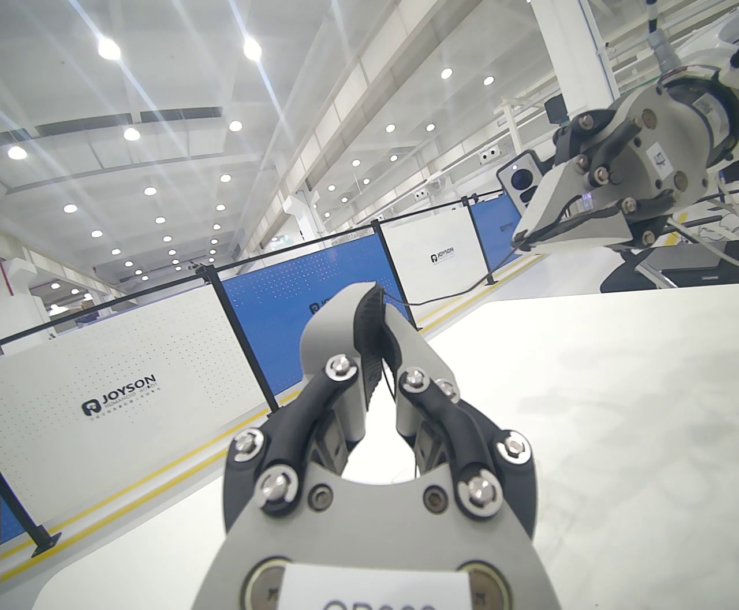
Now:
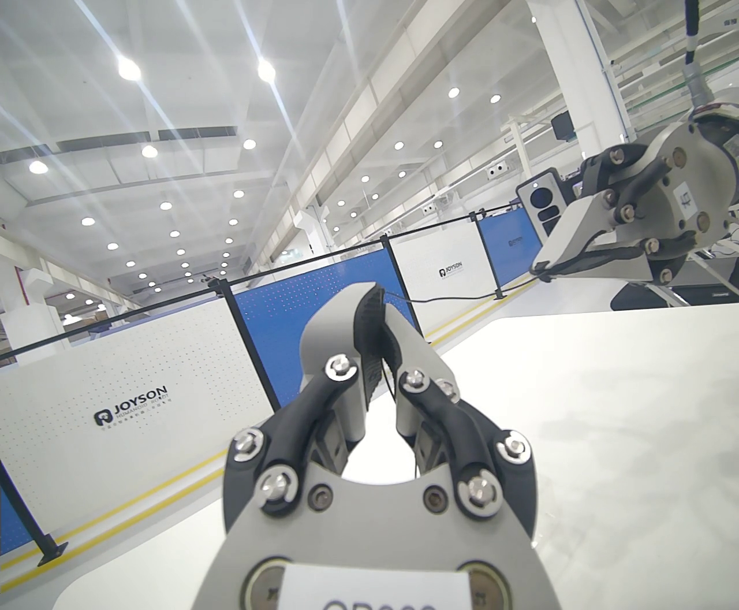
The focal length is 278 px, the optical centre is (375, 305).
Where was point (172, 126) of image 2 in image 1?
[155, 108]
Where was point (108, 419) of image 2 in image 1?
[97, 409]
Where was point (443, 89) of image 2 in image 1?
[435, 69]
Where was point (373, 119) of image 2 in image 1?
[363, 100]
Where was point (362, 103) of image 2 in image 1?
[352, 83]
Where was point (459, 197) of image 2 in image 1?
[451, 182]
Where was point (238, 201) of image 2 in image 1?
[225, 185]
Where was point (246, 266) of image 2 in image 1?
[235, 252]
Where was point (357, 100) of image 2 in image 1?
[347, 80]
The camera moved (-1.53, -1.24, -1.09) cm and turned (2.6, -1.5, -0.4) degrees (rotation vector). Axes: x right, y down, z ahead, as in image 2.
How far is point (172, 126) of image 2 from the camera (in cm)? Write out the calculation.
Match in image 1: (155, 108)
Lens distortion: too large to triangulate
Estimated depth: about 392.3 cm
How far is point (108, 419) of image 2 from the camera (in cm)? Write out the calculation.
Match in image 1: (97, 409)
Lens distortion: too large to triangulate
Estimated depth: about 155.7 cm
